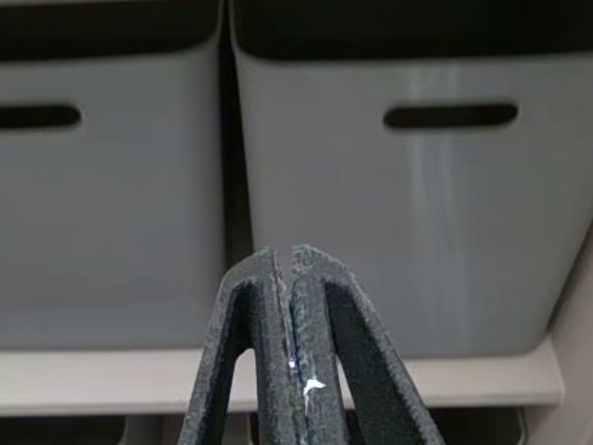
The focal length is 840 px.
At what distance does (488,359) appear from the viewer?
0.71 metres

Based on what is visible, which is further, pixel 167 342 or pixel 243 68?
pixel 167 342

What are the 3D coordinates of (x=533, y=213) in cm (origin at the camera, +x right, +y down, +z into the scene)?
(15.7, -0.5, 58.7)

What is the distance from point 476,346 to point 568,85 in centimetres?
25.7

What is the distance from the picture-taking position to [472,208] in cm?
58.0

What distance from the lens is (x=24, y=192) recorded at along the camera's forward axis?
1.861ft

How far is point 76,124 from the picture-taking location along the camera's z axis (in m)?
0.54

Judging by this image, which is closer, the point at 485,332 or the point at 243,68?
the point at 243,68

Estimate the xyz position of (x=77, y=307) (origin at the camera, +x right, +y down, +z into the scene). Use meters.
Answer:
(-0.177, 0.068, 0.666)

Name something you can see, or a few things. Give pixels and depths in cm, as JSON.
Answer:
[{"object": "grey tubs", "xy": [31, 185], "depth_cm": 56.3}]

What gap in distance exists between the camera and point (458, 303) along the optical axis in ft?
2.15

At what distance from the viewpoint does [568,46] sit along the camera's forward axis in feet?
1.67

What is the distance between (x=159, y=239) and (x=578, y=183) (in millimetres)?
286

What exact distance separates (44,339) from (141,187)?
0.21 metres

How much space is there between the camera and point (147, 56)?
1.641 feet

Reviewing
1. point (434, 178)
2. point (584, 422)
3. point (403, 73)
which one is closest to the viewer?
point (403, 73)

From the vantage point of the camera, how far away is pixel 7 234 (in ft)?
1.97

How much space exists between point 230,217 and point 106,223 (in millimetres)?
107
